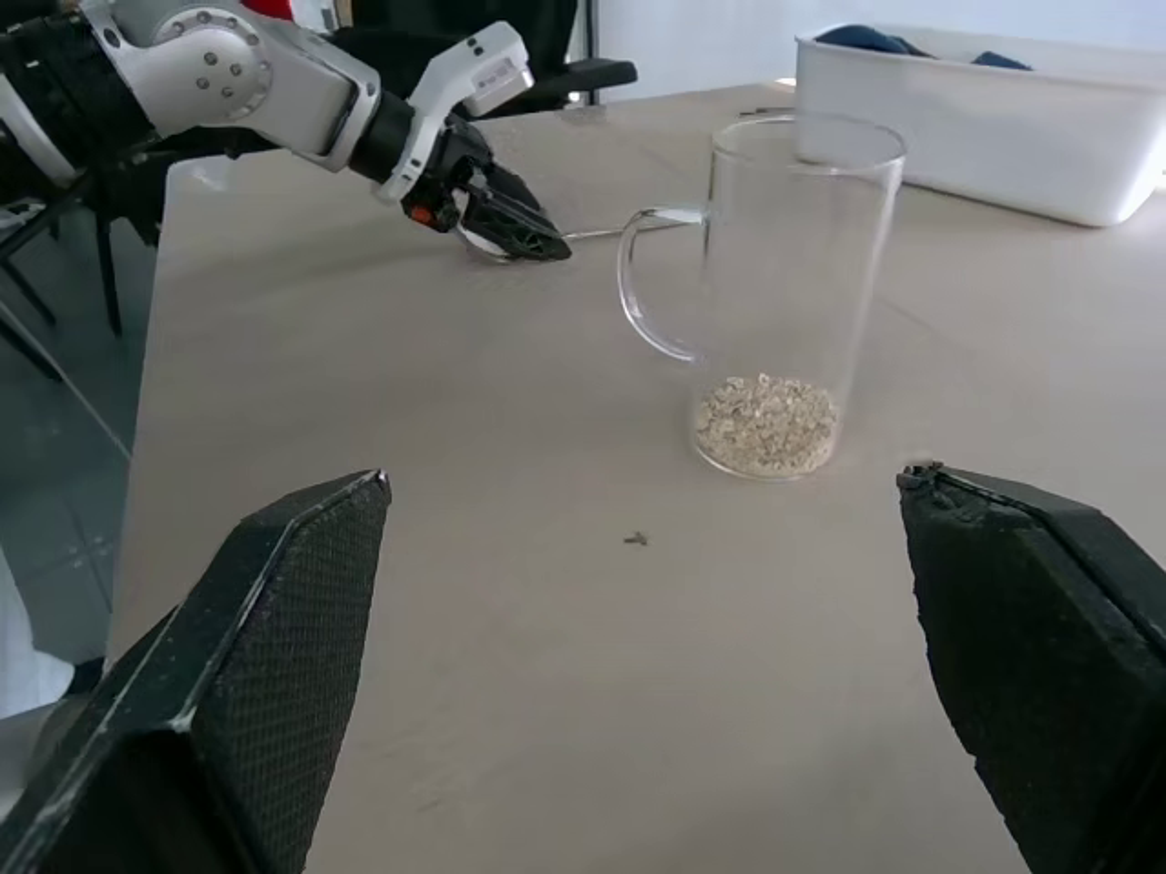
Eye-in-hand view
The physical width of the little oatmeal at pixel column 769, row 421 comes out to 3.7 cm.
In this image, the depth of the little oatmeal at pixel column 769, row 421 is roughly 26.3 cm.
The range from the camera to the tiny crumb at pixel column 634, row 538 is 24.1 cm.
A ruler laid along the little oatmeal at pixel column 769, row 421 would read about 5.2 cm.
